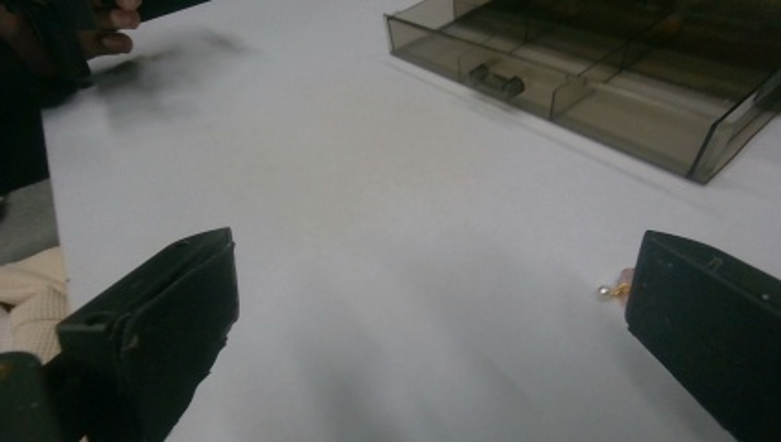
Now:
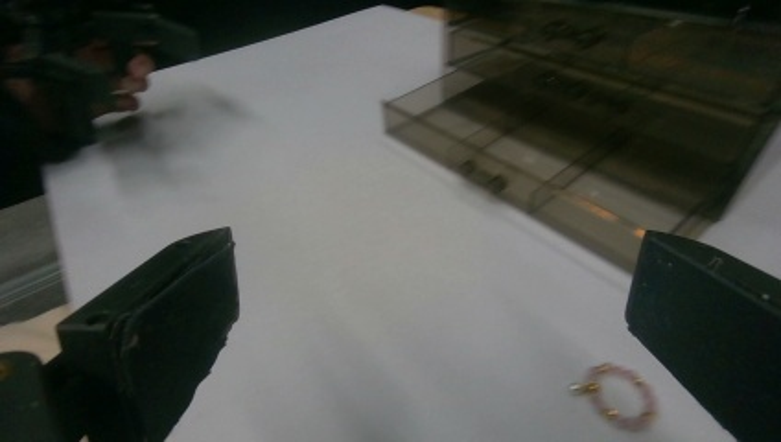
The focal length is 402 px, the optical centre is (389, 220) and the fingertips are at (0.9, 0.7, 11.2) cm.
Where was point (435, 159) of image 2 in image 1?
[444, 75]
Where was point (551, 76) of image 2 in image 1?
out of view
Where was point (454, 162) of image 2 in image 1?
[464, 74]
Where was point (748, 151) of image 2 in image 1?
out of view
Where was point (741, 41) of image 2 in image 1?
out of view
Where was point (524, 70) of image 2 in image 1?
out of view
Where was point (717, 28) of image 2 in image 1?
out of view
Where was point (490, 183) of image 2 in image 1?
[506, 87]
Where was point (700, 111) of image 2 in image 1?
out of view
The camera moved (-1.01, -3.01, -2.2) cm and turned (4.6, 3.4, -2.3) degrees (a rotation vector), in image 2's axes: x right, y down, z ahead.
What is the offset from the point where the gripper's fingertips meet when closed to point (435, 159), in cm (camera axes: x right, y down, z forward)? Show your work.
Match in image 1: (444, 75)
Lens distortion: small
With the camera's turn undone = (444, 75) rotated by (-4.6, -3.4, 2.3) degrees = (424, 113)
Parallax in y = 113 - 159 = -46 px
Pixels from centre = 113 - 220 = -107 px
Depth = (focal length × move down - pixels from centre × move ahead) / parallax = (402 × (-3.01) - (-107) × (-2.2)) / (-46) = (-1210.02 - 235.4) / (-46) = -1445.42 / (-46) = 31.4 cm
Right of the camera = (x - centre x) × depth / focal length = (435 - 389) × 31.4 / 402 = 3.6 cm
Down from the camera = (y - centre y) × depth / focal length = (159 - 220) × 31.4 / 402 = -4.8 cm
From the fingertips = (right, down, depth) - fingertips = (3.6, -4.8, 31.4) - (0.9, 0.7, 11.2) = (2.7, -5.5, 20.2) cm
Would closing now pinch that exact spot? no
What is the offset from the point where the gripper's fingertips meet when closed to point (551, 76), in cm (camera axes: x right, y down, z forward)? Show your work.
Match in image 1: out of view, so can't triangulate
Estimated depth ≈ 27.6 cm
Right of the camera = (x - centre x) × depth / focal length = (551 - 389) × 27.6 / 402 = 11.1 cm
Down from the camera = (y - centre y) × depth / focal length = (76 - 220) × 27.6 / 402 = -9.9 cm
From the fingertips = (right, down, depth) - fingertips = (11.1, -9.9, 27.6) - (0.9, 0.7, 11.2) = (10.2, -10.6, 16.4) cm
Would closing now pinch that exact spot? no
